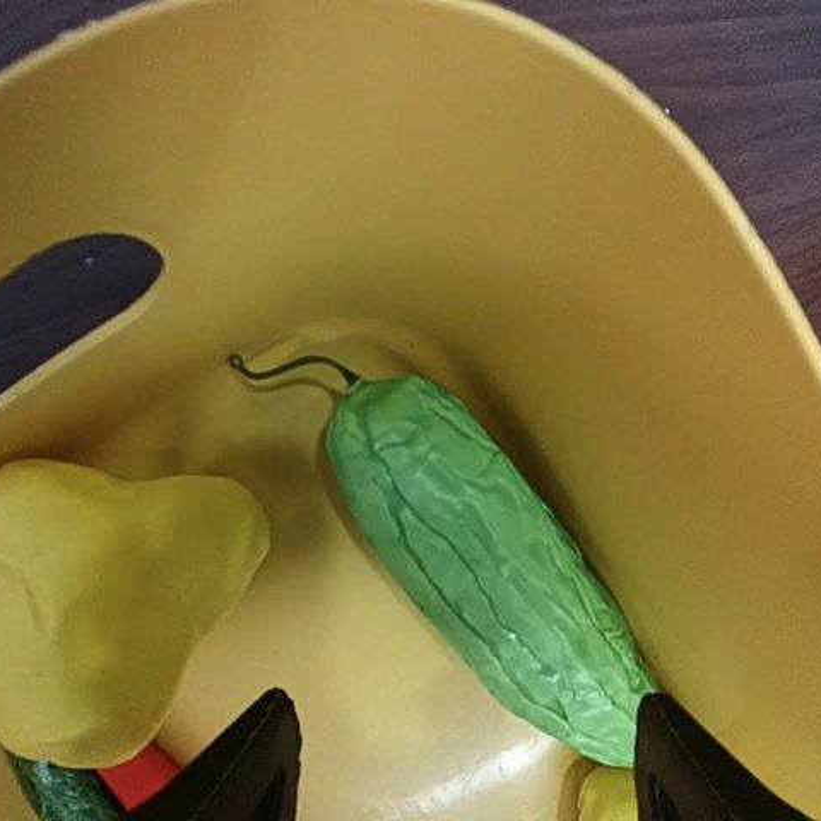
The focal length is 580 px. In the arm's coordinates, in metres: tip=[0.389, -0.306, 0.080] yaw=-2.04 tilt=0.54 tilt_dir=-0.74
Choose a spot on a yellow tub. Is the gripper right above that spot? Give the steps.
Yellow tub: pixel (498, 206)
Where the gripper would land: (431, 633)
Error right in the image ≈ 0.001 m
Error up in the image ≈ 0.082 m
Image right, in the arm's axes = (cos(yaw), sin(yaw)) = (cos(-2.04), sin(-2.04)) = (-0.452, -0.892)
Image up, in the arm's axes = (-sin(yaw), cos(yaw)) = (0.892, -0.452)
Move = error right × image right + error up × image up = 0.001 × (-0.452, -0.892) + 0.082 × (0.892, -0.452) = (0.073, -0.038) m
Goal = tip + move = (0.389, -0.306) + (0.073, -0.038) = (0.462, -0.344) m
Length of the move = √(0.073² + (-0.038)²) = 0.082 m
Lined up (within 0.02 m)? 0.082 ≥ 0.02, so no
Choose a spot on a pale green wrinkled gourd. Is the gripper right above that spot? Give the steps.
Pale green wrinkled gourd: pixel (481, 548)
Where the gripper would land: (431, 633)
Error right in the image ≈ 0.008 m
Error up in the image ≈ 0.029 m
Image right, in the arm's axes = (cos(yaw), sin(yaw)) = (cos(-2.04), sin(-2.04)) = (-0.452, -0.892)
Image up, in the arm's axes = (-sin(yaw), cos(yaw)) = (0.892, -0.452)
Move = error right × image right + error up × image up = 0.008 × (-0.452, -0.892) + 0.029 × (0.892, -0.452) = (0.022, -0.020) m
Goal = tip + move = (0.389, -0.306) + (0.022, -0.020) = (0.411, -0.326) m
Length of the move = √(0.022² + (-0.020)²) = 0.030 m
Lined up (within 0.02 m)? 0.030 ≥ 0.02, so no
